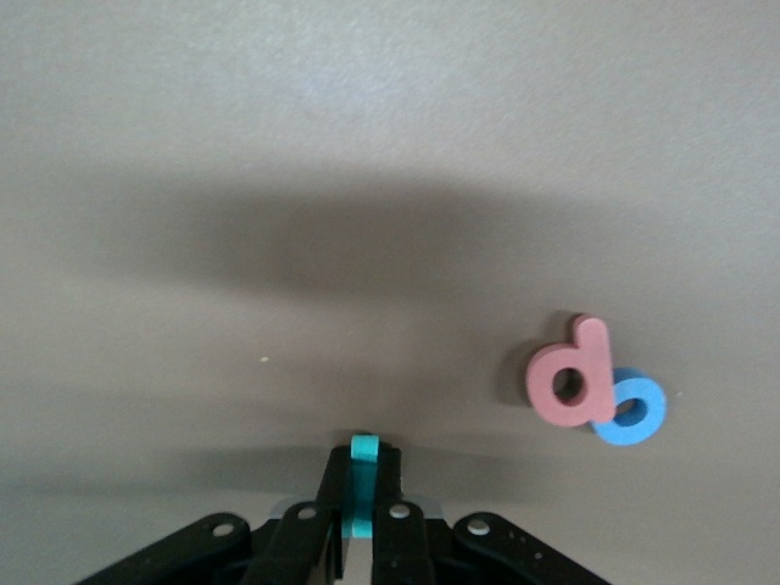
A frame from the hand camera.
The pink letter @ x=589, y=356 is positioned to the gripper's right.
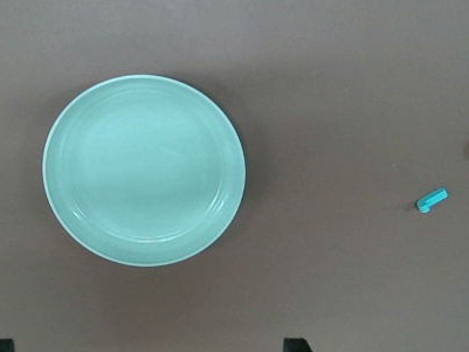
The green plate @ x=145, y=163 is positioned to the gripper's left.
